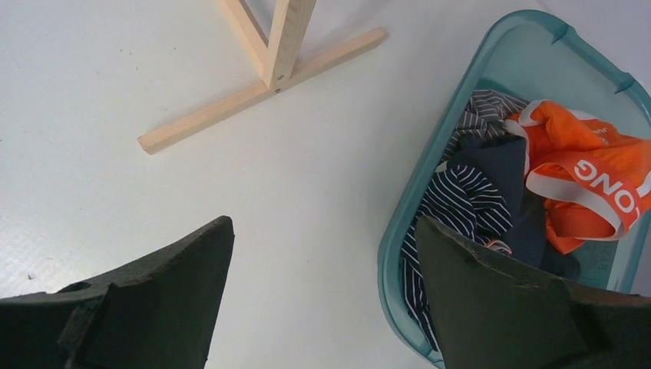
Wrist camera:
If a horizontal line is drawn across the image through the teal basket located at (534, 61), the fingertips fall below it.
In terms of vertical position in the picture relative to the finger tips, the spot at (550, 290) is further down.
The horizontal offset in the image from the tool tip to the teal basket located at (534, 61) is 23.9 cm to the right.
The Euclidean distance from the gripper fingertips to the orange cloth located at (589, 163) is 30.5 cm.
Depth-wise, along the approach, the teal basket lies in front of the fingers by 26.4 cm.
